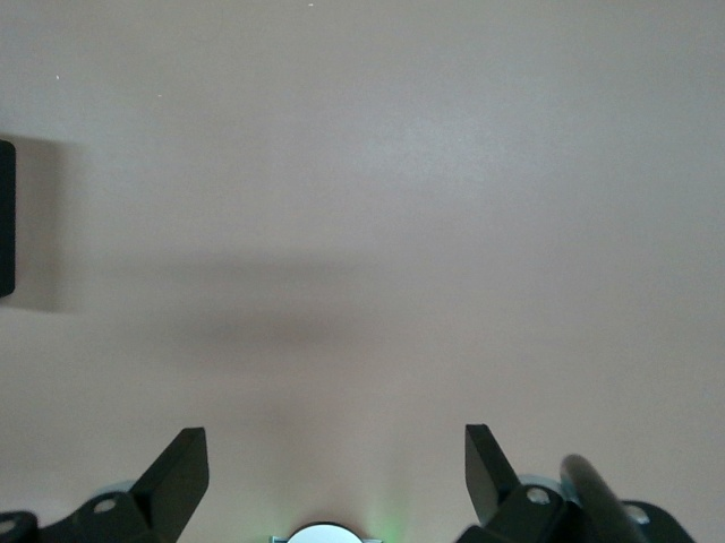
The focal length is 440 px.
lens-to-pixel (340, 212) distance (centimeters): 64.0
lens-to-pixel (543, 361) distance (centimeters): 67.8
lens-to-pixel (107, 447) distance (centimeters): 70.3
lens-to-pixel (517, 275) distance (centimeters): 65.6
